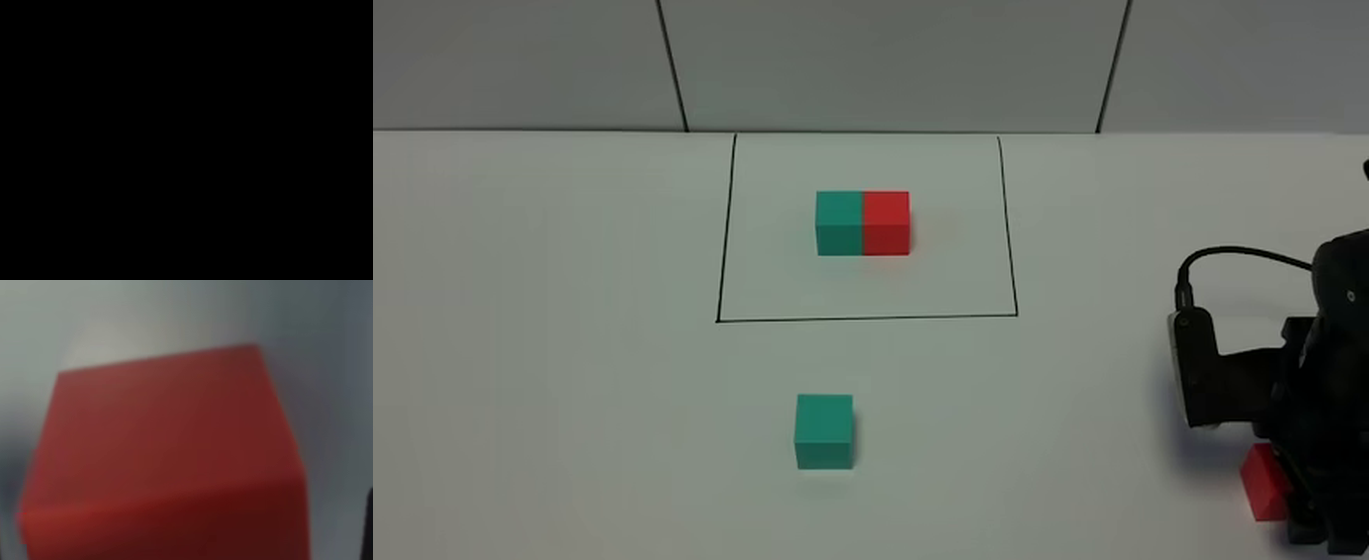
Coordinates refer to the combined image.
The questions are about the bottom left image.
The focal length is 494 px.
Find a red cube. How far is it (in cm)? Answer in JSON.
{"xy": [164, 459], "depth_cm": 8.5}
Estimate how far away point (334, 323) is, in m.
0.111
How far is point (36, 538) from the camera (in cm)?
8.1
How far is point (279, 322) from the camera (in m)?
0.110
